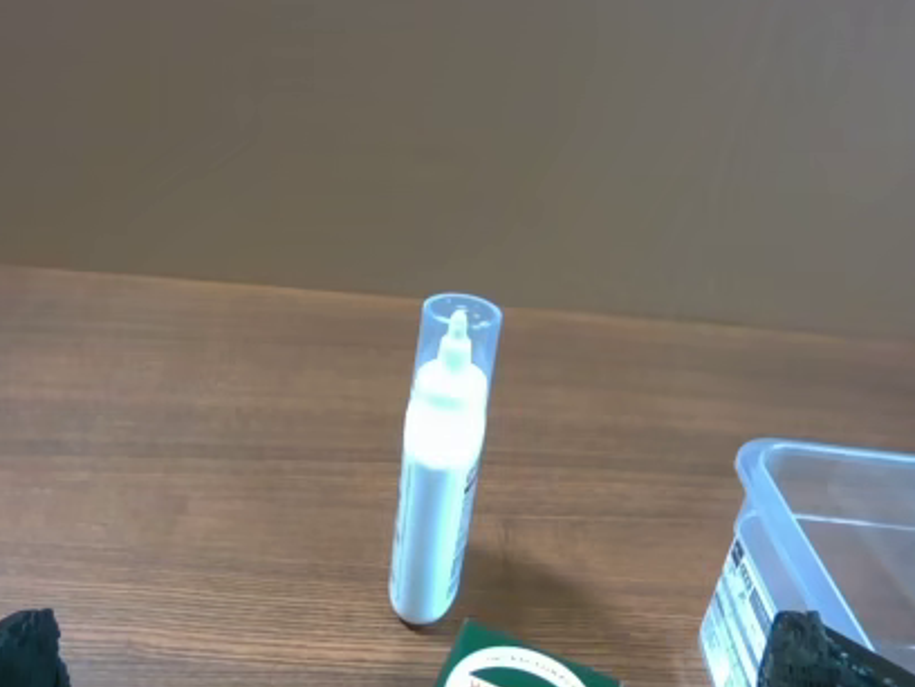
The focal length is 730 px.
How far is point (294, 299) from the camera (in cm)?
60.8
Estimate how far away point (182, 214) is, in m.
0.594
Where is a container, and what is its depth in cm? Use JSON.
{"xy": [891, 542], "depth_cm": 30.8}
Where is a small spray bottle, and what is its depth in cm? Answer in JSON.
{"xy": [463, 319], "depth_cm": 27.1}
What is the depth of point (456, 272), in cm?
62.4
